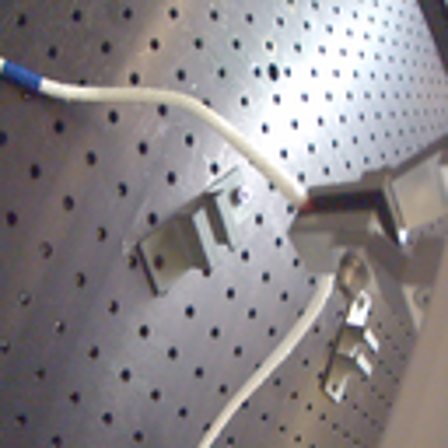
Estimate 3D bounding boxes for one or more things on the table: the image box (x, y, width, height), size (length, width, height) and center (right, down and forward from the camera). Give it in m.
1. metal bracket: [140, 168, 108, 126]; [0.086, 0.030, 0.028]; [-0.011, 0.003, 0.243] m

